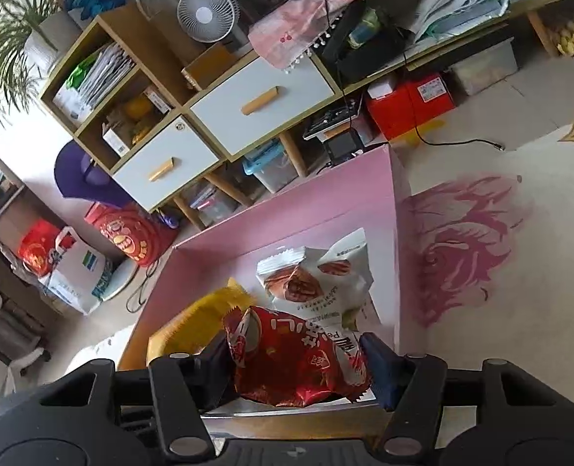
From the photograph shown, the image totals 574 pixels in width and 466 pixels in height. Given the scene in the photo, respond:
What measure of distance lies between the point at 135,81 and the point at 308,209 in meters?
1.128

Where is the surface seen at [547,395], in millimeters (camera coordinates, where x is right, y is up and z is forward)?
(59, -37, 62)

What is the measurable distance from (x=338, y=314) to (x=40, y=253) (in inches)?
67.68

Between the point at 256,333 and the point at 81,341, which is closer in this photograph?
the point at 256,333

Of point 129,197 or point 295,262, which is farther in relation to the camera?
point 129,197

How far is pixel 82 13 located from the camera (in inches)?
37.06

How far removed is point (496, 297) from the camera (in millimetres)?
175

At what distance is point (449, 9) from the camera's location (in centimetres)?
73.7

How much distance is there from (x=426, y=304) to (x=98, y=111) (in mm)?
1143

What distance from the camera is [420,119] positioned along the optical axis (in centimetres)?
94.1

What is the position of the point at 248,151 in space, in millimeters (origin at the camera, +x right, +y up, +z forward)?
(-116, 245, 1073)

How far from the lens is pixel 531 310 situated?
0.511 ft

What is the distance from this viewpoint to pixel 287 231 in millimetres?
335

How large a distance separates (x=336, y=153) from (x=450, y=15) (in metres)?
0.480

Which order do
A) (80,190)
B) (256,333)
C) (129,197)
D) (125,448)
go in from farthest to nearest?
1. (129,197)
2. (80,190)
3. (256,333)
4. (125,448)

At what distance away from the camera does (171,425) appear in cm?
6.1

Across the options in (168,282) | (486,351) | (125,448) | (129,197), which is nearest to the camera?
(125,448)

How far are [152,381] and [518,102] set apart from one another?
3.274 feet

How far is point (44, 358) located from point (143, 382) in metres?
2.193

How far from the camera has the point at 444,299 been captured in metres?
0.197

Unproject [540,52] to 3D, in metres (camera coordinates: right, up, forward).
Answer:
(0.767, 0.569, 0.822)

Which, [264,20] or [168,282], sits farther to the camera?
[264,20]

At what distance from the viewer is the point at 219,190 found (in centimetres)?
124.3
